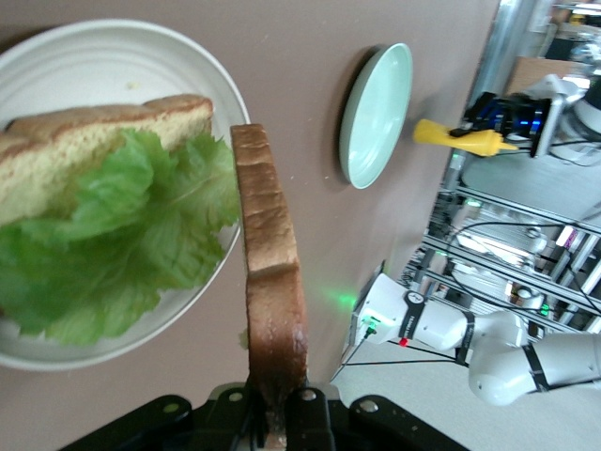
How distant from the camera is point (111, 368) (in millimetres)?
275

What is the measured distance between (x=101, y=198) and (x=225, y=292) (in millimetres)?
209

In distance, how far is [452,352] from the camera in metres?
1.008

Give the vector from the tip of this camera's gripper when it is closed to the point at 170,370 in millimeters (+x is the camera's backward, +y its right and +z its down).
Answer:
(-177, -115, 71)

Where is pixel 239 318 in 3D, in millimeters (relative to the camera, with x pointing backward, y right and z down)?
(-420, -74, 102)

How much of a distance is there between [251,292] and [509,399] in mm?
863

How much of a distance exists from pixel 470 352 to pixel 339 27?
83.3 centimetres

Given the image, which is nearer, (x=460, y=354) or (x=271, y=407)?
(x=271, y=407)

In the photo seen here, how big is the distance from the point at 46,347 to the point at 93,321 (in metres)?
0.026

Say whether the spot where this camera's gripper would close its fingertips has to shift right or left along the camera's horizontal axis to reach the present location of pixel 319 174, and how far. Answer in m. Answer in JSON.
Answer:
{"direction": "right", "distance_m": 0.031}

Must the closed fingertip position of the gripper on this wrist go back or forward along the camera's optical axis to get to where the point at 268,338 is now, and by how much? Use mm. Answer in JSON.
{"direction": "back", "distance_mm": 55}

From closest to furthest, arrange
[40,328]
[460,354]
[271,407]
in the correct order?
[271,407]
[40,328]
[460,354]

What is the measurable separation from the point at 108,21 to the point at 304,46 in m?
0.204

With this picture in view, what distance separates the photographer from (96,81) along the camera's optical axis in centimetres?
18.6

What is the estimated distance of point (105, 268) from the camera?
0.665 ft

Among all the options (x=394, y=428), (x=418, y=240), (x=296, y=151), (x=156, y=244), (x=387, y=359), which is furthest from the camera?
(x=418, y=240)

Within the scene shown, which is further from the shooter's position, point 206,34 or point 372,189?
point 372,189

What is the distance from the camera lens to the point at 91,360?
22.2cm

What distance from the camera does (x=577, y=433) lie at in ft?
3.467

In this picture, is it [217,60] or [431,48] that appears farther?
[431,48]

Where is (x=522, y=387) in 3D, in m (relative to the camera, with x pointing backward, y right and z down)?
(-0.745, 0.452, 0.327)

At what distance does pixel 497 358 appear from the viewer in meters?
0.783

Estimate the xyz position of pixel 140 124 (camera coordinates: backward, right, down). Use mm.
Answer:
(-193, -87, -56)

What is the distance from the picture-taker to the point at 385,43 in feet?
1.612

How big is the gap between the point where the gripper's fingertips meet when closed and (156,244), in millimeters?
110

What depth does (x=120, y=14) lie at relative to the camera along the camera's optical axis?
0.622 ft

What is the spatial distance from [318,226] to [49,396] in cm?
36.1
